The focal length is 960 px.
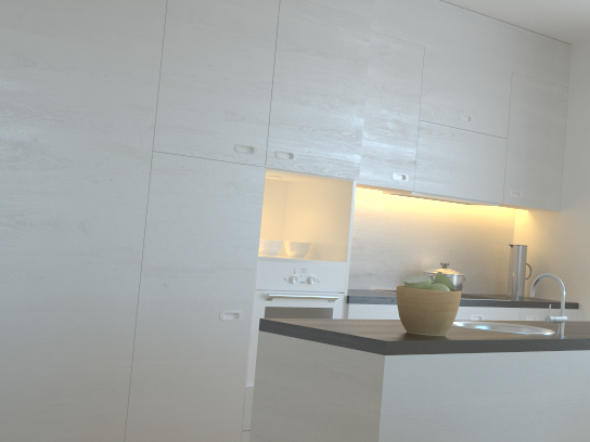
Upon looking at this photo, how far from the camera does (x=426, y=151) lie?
18.2 feet

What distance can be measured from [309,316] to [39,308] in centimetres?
140

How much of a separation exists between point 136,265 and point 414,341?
5.92ft

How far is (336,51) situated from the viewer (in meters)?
4.86

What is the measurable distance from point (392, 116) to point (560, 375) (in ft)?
8.21

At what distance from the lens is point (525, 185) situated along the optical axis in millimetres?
6128

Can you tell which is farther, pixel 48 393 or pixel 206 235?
pixel 206 235

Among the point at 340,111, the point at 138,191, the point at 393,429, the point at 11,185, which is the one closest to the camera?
the point at 393,429

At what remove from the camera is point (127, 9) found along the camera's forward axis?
4153 millimetres

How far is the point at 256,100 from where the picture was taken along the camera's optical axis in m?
4.57

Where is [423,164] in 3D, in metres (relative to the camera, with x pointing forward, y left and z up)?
(5.55, -0.75, 0.33)

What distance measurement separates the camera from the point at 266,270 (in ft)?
15.3

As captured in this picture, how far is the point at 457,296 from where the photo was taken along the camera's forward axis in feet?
9.66

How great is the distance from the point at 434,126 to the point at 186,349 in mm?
2102

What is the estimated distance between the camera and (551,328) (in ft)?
11.9

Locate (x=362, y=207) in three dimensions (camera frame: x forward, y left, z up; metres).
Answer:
(5.79, -0.41, 0.08)

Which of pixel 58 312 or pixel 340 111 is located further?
pixel 340 111

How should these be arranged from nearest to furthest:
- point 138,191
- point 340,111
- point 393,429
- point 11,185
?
1. point 393,429
2. point 11,185
3. point 138,191
4. point 340,111

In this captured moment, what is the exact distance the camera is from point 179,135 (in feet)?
14.2

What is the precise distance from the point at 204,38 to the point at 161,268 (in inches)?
41.4

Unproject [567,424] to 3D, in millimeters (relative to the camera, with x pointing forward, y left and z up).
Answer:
(3200, -921, -688)

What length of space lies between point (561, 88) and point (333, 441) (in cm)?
419

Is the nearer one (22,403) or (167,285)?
(22,403)
